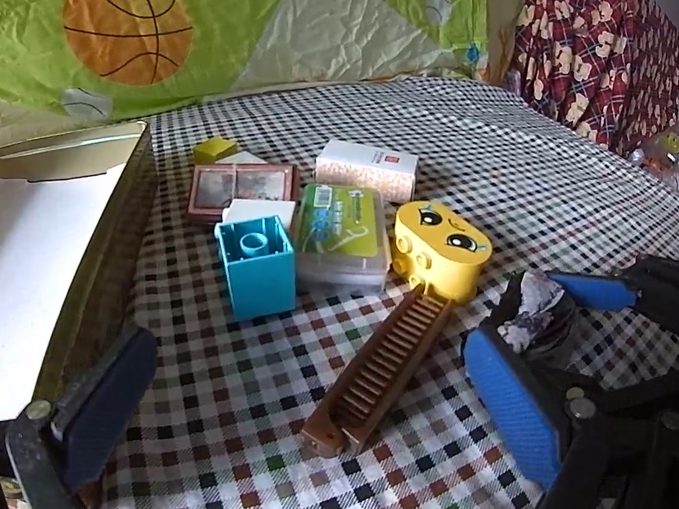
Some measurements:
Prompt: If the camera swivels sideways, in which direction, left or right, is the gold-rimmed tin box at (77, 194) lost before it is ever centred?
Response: right

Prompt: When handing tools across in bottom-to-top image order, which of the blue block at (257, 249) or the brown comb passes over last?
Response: the blue block

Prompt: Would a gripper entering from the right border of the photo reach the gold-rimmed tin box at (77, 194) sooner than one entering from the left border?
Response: no

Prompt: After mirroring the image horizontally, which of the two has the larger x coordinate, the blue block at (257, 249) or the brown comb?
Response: the blue block

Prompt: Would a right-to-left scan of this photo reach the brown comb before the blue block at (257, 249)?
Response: yes

